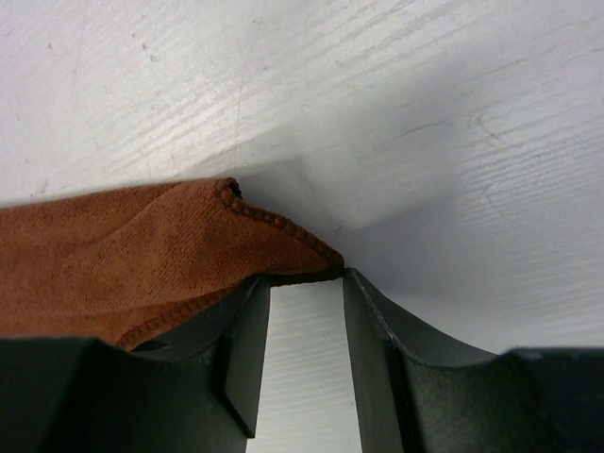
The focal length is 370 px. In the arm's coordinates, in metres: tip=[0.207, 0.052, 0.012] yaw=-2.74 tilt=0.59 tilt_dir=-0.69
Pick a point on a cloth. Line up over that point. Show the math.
Cloth: pixel (116, 266)
Spot straight below the gripper: (306, 277)
Error right in the picture ~ -0.083 m
Error up in the picture ~ -0.002 m
Picture right, in the arm's axes = (cos(yaw), sin(yaw)) = (cos(-2.74), sin(-2.74)) = (-0.920, -0.391)
Picture up, in the arm's axes = (-sin(yaw), cos(yaw)) = (0.391, -0.920)
Move = error right * picture right + error up * picture up = -0.083 * (-0.920, -0.391) + (-0.002) * (0.391, -0.920) = (0.076, 0.034) m
Target = tip + move = (0.207, 0.052) + (0.076, 0.034) = (0.283, 0.086) m
Length of the move = sqrt(0.076**2 + 0.034**2) = 0.083 m
Lined up already (within 0.02 m)? 0.083 >= 0.02, so no
